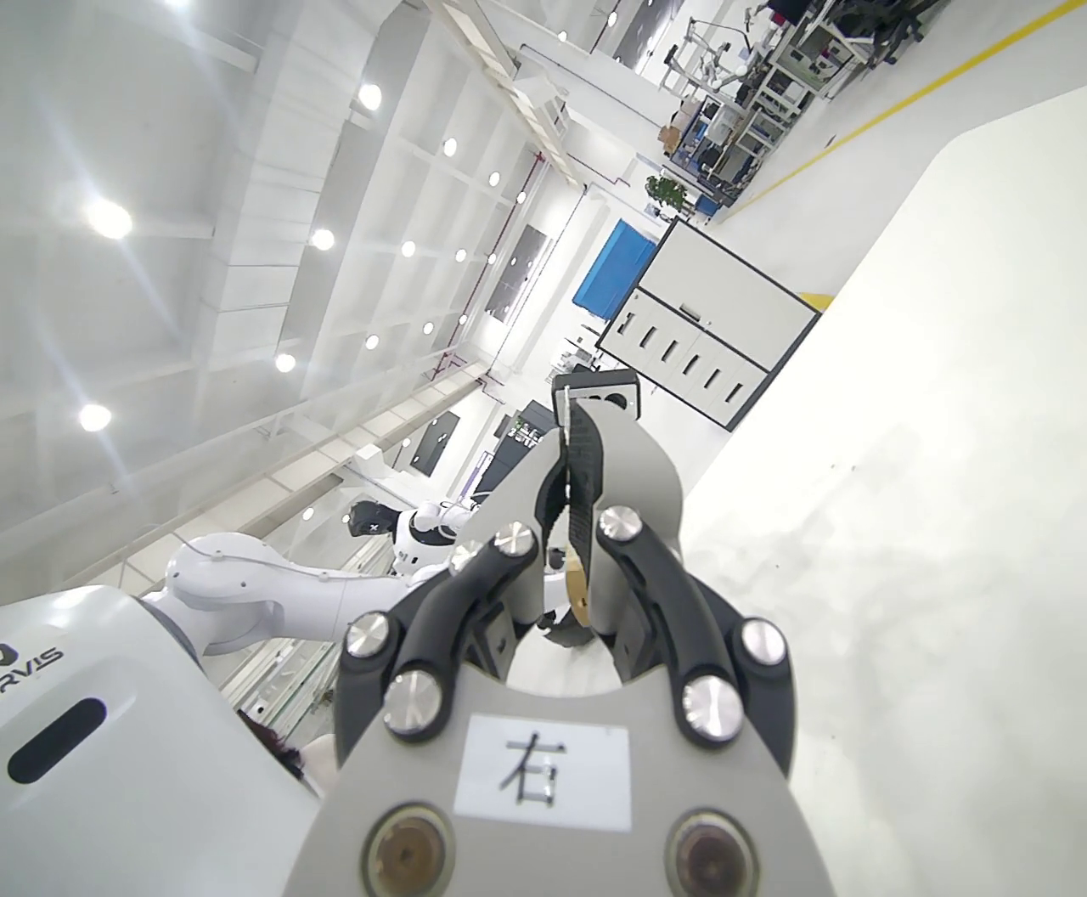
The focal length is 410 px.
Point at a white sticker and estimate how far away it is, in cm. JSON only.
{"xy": [522, 770], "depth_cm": 5.1}
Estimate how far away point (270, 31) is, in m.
2.38
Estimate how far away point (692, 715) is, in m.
0.06
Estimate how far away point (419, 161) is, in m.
4.09
